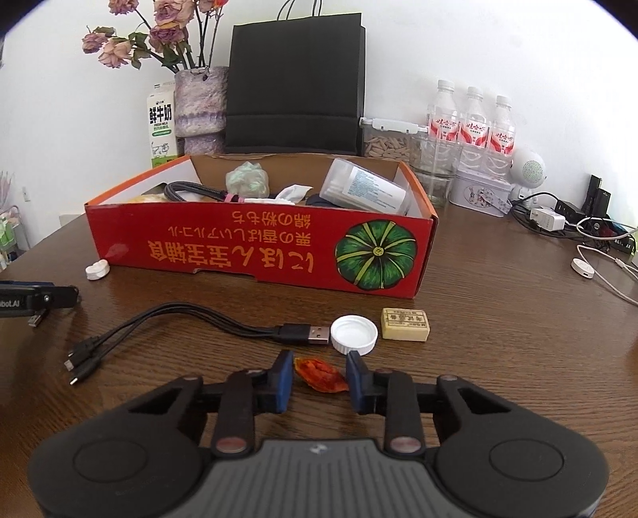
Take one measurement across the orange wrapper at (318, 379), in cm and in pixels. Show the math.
Physical size ≈ 1.7 cm
Endpoints: (314, 390), (327, 362)
Size in the image = √((327 − 314)² + (390 − 362)²) = 31 px
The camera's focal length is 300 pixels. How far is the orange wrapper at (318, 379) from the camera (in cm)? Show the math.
Depth = focal length × physical size / size in the image = 300 × 1.7 / 31 = 16.5 cm
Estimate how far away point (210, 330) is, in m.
0.198
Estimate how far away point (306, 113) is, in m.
0.459
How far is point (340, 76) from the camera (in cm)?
40.5
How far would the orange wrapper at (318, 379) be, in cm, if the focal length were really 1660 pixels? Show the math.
Depth = focal length × physical size / size in the image = 1660 × 1.7 / 31 = 91.0 cm
